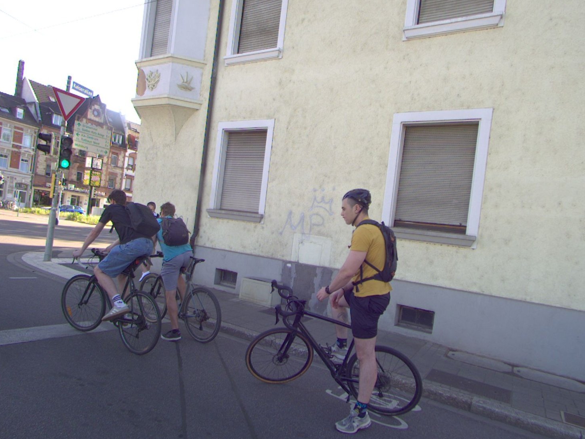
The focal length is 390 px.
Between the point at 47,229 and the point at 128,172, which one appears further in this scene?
the point at 128,172

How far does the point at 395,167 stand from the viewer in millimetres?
6839

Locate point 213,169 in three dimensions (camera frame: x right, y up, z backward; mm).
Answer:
(-1793, 1076, -8965)

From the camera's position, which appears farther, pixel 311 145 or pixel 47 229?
pixel 47 229

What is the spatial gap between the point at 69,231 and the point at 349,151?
2062cm

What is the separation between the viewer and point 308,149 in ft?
25.4

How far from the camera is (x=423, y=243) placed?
21.3 feet

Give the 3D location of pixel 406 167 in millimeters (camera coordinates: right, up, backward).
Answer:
(1982, 864, -6912)

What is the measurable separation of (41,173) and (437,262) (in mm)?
61995

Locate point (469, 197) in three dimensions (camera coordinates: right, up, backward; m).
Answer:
(2.82, 0.34, -6.34)

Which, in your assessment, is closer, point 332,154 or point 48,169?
point 332,154

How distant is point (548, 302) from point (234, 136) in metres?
6.62

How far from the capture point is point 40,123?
54.4 meters

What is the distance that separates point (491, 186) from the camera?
239 inches

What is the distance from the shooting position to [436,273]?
6.37 metres

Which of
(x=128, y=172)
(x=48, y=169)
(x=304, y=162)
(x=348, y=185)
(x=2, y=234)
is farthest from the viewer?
(x=128, y=172)

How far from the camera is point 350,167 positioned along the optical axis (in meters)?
7.24

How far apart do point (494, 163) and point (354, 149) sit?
2.31 meters

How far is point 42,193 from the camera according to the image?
215 feet

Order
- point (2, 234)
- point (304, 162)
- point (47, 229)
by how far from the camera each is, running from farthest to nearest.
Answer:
point (47, 229)
point (2, 234)
point (304, 162)

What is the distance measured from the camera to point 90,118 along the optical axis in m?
60.1

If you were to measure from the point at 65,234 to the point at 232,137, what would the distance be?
1525cm

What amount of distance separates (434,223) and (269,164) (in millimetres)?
3445
